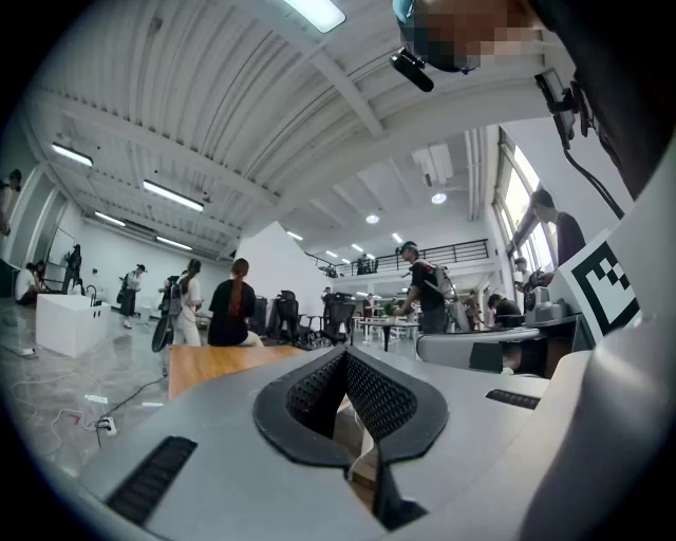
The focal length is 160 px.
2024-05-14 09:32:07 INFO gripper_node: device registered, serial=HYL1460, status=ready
what is distance of the table @ column 218, row 366 to the camera
Use meters.
0.65 m

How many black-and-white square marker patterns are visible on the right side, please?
Just one.

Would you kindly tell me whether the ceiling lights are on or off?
They are on.

what is distance of the spot at pixel column 362, row 167 to the camera
Use meters.
1.64 m

Say how far the spot at pixel column 267, row 300 is from the table @ column 218, row 366. Use meters.
3.54 m

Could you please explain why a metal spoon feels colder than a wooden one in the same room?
Metal conducts heat away from your hand faster than wood does, so it feels colder.

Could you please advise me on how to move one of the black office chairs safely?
Roll it slowly, avoiding the cables.

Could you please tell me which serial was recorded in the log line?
The recorded serial is HYL1460.

